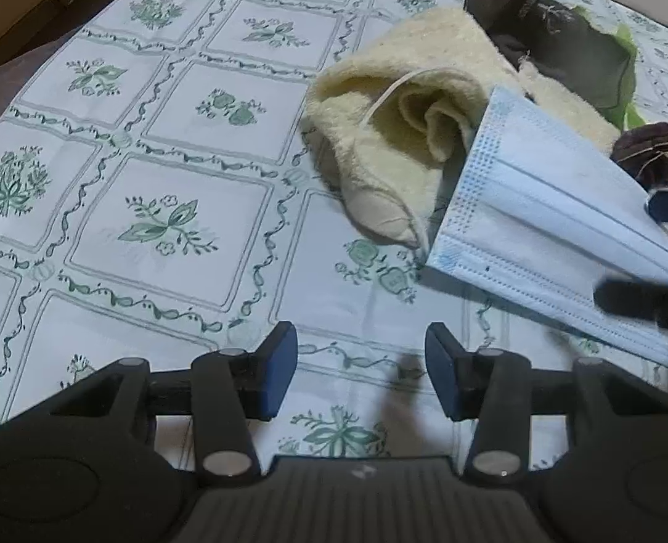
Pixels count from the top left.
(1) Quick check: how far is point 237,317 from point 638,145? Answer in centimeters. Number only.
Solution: 23.2
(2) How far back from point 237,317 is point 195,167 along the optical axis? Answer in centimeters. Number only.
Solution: 3.8
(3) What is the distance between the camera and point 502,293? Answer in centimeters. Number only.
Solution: 19.8
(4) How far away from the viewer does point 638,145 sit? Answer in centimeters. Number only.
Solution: 21.3
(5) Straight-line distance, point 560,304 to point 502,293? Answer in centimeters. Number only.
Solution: 3.2
